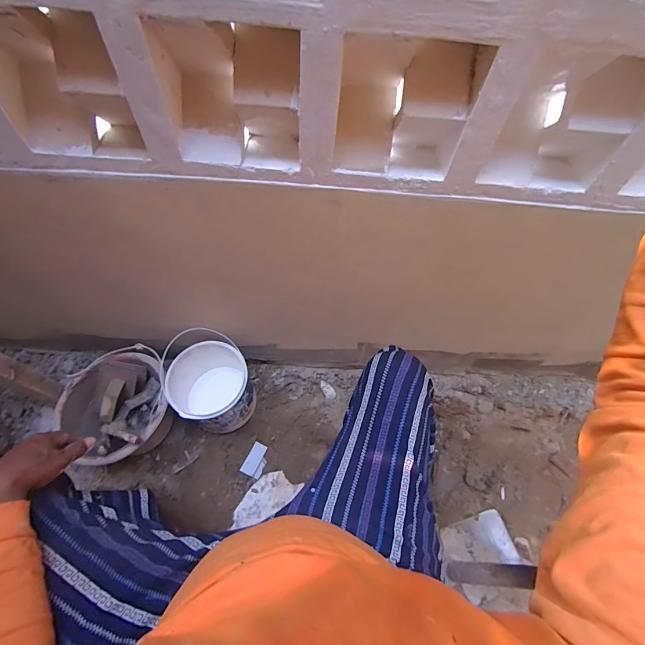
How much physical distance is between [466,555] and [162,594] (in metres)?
0.75

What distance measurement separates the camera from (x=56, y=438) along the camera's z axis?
1.808ft

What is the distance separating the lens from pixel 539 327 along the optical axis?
88.8cm

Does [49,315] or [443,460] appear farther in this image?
[443,460]

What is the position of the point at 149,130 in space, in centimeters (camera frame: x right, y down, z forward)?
(-22.0, -24.5, 44.4)

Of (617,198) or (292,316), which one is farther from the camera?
(292,316)

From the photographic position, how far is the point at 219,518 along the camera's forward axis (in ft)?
3.00

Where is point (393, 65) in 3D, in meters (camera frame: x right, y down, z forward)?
(0.082, -0.297, 0.404)

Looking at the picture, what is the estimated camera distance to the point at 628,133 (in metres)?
0.43

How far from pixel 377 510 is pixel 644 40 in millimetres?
636

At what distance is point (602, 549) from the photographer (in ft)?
0.68

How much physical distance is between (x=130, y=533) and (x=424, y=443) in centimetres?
46.2

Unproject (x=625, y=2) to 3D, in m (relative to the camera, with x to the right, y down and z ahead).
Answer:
(0.278, -0.293, 0.320)

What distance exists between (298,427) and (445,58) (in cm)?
87.4

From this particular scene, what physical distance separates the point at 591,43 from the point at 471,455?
0.98 metres

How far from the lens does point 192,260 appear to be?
1.02 m

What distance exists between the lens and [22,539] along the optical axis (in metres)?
0.41

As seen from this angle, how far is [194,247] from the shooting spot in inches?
38.13

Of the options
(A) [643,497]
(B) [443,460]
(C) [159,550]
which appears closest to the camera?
(A) [643,497]

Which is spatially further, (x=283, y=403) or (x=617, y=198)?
(x=283, y=403)

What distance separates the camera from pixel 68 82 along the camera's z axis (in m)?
0.41

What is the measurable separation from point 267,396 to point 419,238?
592mm

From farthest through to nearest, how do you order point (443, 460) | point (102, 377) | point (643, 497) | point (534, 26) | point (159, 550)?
point (443, 460) > point (102, 377) > point (159, 550) > point (534, 26) > point (643, 497)
